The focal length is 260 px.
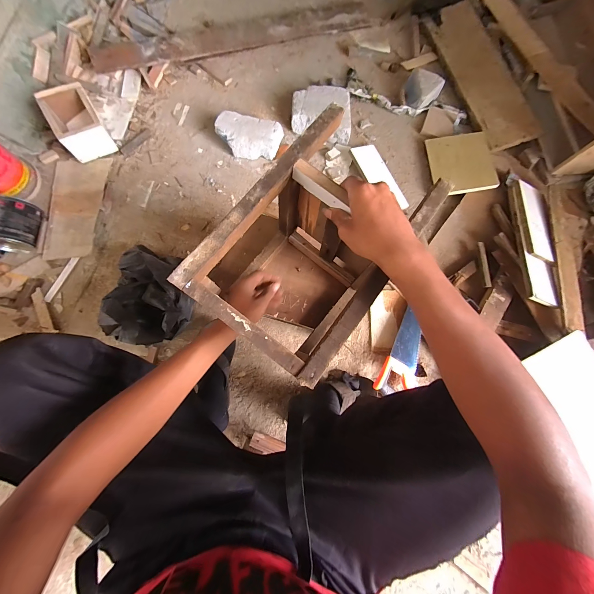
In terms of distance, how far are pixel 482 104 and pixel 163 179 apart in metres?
1.159

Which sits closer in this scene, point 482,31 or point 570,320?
point 570,320

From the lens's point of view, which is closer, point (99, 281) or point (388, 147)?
point (99, 281)

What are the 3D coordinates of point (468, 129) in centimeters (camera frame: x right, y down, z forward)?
(61.5, -60.1, 91.5)

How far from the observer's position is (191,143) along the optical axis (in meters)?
0.884

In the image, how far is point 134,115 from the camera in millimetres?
882

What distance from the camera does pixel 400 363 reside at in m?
0.731

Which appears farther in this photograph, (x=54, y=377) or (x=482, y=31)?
(x=482, y=31)

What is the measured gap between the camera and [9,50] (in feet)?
2.553

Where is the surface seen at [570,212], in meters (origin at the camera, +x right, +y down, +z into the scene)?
(0.876, -0.269, 0.819)

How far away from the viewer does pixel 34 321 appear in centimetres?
71.9

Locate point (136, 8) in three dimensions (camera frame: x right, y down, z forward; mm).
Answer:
(-609, -1094, 968)

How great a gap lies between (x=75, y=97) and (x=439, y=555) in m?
1.313

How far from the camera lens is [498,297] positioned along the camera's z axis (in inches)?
29.85

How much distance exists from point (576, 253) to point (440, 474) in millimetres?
877

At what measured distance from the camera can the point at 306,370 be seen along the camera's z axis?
289mm

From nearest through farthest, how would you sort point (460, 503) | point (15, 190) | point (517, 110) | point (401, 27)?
point (460, 503) → point (15, 190) → point (517, 110) → point (401, 27)

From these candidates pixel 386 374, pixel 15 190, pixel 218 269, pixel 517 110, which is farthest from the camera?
pixel 517 110

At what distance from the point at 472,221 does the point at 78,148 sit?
1.270 m

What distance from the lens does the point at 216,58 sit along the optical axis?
941 mm

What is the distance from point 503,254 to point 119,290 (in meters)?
1.080

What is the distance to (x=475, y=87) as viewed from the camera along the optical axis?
94.3cm

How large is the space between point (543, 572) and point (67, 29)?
160.0cm
